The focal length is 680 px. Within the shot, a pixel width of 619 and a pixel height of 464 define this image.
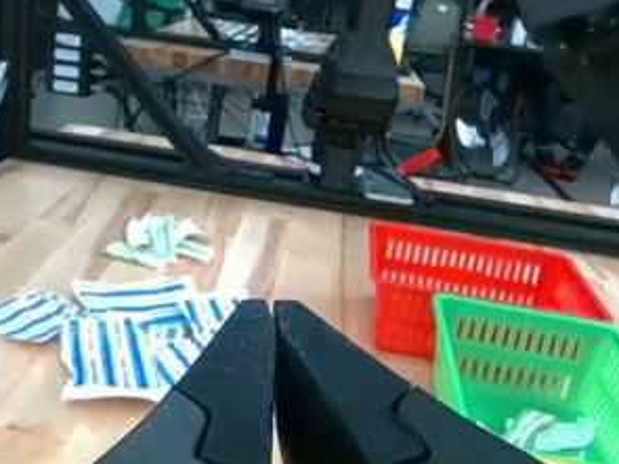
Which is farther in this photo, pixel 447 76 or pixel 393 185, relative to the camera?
pixel 447 76

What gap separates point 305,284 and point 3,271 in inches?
9.24

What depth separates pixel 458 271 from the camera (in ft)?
1.83

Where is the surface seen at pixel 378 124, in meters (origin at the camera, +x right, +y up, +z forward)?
(0.069, 0.110, 0.719)

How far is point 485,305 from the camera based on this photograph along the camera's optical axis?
441 mm

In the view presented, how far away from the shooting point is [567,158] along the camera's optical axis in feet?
12.41

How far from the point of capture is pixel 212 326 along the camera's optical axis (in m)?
0.46

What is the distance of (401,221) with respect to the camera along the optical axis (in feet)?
2.42

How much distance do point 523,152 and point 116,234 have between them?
3465 mm

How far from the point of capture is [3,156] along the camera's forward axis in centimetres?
71.7

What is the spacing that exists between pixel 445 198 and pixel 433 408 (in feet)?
2.36

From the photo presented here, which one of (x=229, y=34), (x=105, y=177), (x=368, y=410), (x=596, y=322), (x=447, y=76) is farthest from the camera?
(x=447, y=76)

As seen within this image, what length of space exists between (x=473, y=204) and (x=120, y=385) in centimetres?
51.0

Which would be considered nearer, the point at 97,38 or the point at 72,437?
the point at 72,437

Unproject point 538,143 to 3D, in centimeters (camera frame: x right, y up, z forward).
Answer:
(118.8, 46.6, 377.5)

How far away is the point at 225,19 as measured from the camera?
1957mm

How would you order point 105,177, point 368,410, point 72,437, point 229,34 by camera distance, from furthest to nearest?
point 229,34
point 105,177
point 72,437
point 368,410

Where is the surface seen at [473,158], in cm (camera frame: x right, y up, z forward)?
(83.0, 38.1, 366.8)

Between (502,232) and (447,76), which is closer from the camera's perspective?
(502,232)

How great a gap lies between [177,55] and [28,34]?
1030 mm

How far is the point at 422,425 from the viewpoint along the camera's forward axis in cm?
7.0

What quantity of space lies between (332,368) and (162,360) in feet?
1.13

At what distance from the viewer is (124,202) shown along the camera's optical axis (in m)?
0.66
